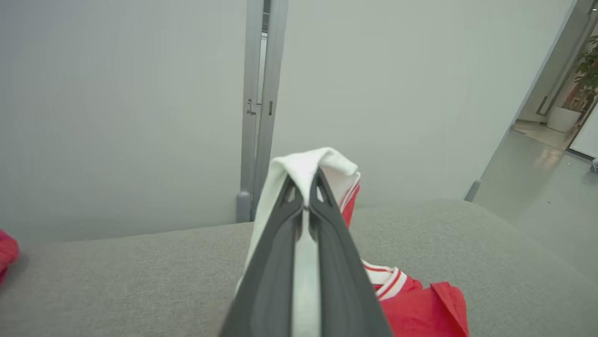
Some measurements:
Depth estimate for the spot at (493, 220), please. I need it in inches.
Approximately 19.7 inches.
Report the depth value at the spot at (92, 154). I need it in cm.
About 48.3 centimeters from the camera.
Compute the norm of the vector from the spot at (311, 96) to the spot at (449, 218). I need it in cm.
It's about 41.8 centimeters.
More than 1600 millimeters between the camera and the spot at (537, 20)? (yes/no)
No.
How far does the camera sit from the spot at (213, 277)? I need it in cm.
Somewhere near 27.1 centimeters.
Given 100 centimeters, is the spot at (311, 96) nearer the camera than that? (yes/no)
Yes.
